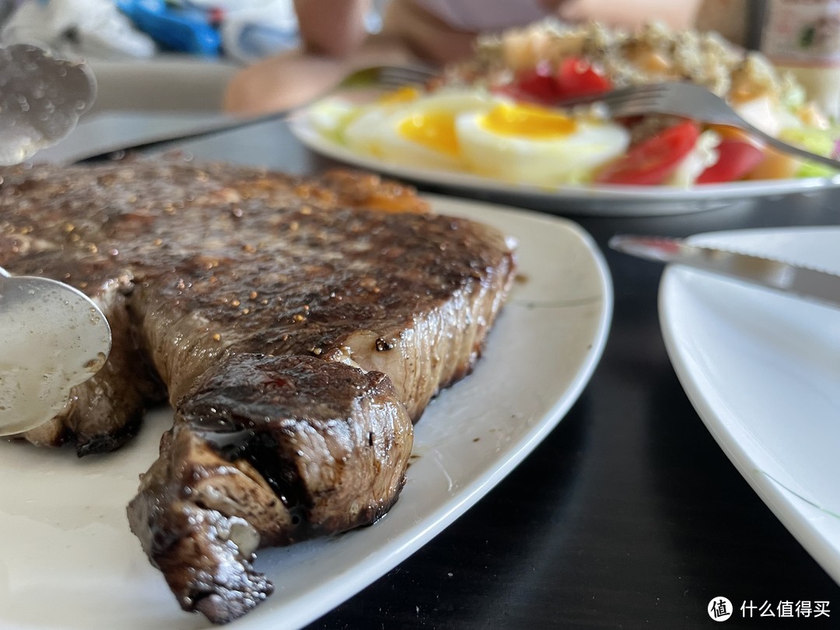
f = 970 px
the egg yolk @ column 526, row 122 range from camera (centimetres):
29.9
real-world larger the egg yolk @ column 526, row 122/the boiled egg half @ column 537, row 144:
boiled egg half
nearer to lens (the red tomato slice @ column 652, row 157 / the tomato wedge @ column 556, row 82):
red tomato slice
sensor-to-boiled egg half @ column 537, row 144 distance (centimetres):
28.6
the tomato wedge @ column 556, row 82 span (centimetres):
3.9
